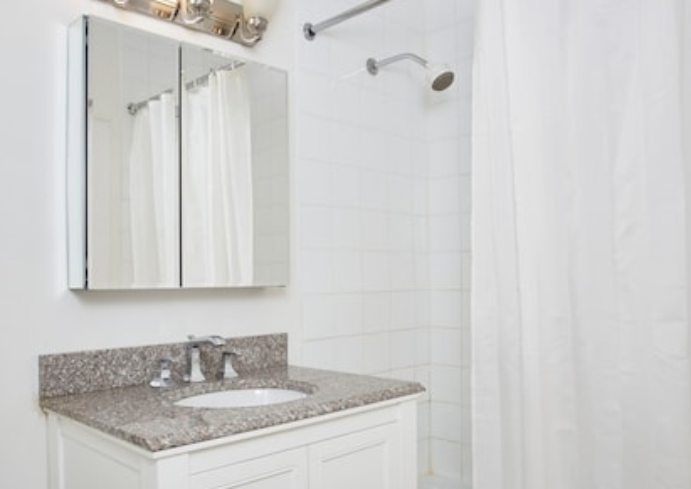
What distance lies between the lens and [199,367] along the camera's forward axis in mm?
1544

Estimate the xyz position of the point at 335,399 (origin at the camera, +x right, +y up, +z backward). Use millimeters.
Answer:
(-24, -343, -1283)

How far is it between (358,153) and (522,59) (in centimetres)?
66

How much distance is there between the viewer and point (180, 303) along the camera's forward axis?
159cm

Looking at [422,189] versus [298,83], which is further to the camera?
[422,189]

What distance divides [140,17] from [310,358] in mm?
1122

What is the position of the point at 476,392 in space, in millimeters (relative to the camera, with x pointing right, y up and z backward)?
(364, -418, -1661)

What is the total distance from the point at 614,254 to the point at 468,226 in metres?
0.84

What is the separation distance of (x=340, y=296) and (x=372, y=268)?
190 millimetres

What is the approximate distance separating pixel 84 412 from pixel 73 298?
33 cm

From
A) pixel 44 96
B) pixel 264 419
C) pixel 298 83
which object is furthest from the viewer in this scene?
pixel 298 83

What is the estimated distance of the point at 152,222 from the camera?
4.87 ft

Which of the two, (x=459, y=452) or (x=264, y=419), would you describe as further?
(x=459, y=452)

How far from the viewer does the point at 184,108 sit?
62.0 inches

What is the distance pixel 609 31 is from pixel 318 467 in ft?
4.15

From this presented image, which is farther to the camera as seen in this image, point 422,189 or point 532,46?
point 422,189

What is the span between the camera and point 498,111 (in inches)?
66.1

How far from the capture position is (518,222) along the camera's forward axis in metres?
1.62

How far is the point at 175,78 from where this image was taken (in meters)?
1.56

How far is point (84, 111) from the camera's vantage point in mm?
1368

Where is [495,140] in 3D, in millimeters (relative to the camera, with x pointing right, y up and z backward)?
(404, 281, -1670)

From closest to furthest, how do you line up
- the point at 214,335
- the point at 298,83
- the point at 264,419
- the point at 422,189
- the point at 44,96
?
the point at 264,419
the point at 44,96
the point at 214,335
the point at 298,83
the point at 422,189

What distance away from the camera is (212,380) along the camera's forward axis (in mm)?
1570
